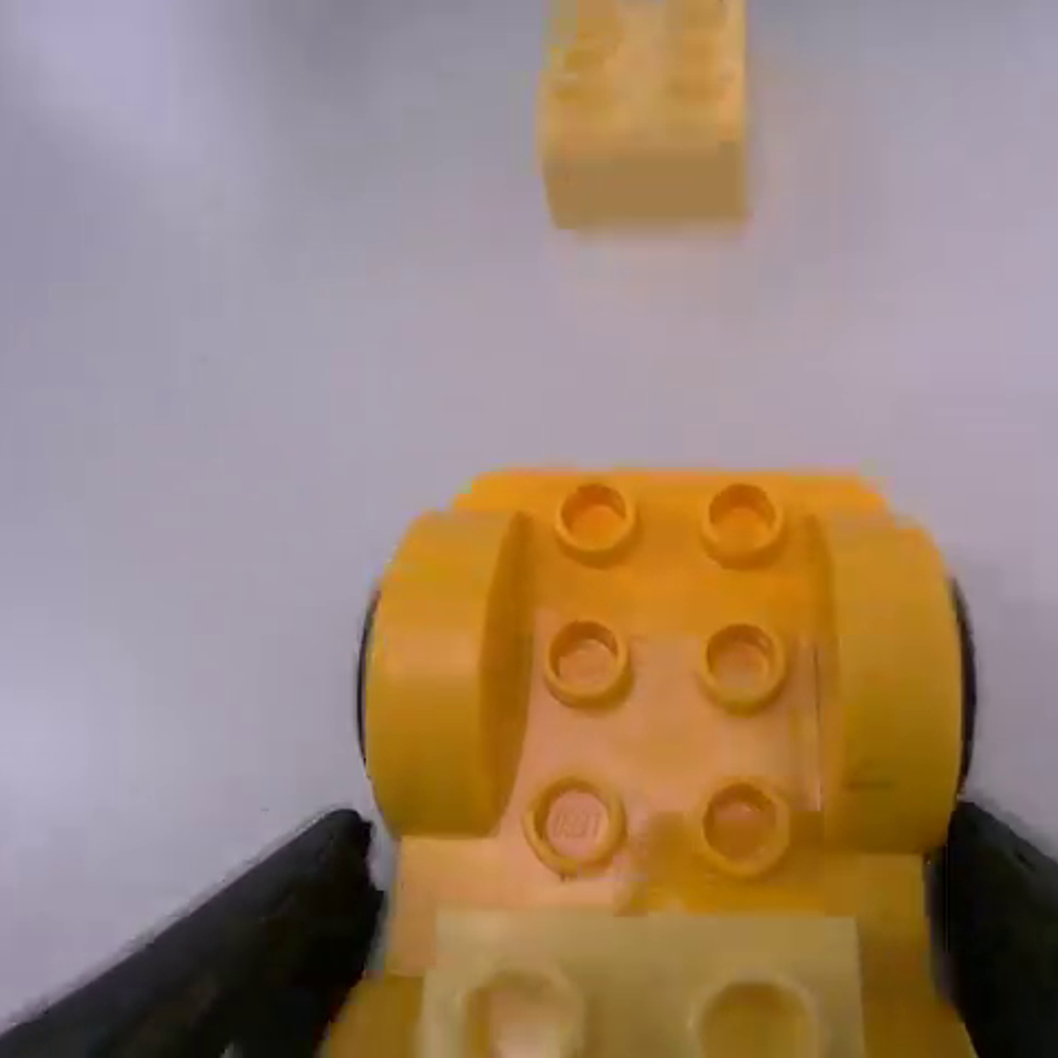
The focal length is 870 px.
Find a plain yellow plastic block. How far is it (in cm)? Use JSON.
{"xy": [640, 111], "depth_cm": 12.9}
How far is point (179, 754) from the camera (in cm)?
11.6
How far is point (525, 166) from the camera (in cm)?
15.4
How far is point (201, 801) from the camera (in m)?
0.113
